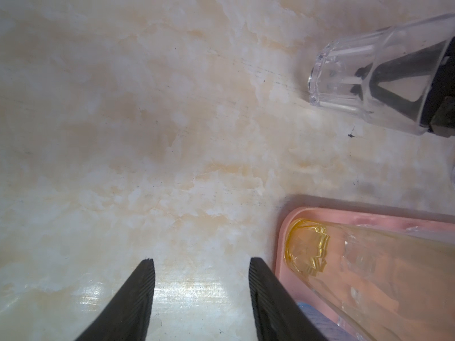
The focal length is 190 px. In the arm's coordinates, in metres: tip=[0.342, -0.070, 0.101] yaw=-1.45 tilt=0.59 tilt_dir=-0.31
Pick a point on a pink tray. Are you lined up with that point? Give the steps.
Pink tray: pixel (298, 290)
Spot straight below the gripper: (172, 225)
Gap right in the picture ≈ 0.144 m
Gap up in the picture ≈ -0.079 m
Picture right, in the arm's axes = (cos(yaw), sin(yaw)) = (cos(-1.45), sin(-1.45)) = (0.121, -0.993)
Picture up, in the arm's axes = (-sin(yaw), cos(yaw)) = (0.993, 0.121)
Move = gap right × picture right + gap up × picture up = 0.144 × (0.121, -0.993) + (-0.079) × (0.993, 0.121) = (-0.061, -0.153) m
New position = tip + move = (0.342, -0.070) + (-0.061, -0.153) = (0.281, -0.223) m
Distance to move = √((-0.061)² + (-0.153)²) = 0.165 m
Lined up (within 0.02 m)? 0.165 ≥ 0.02, so no
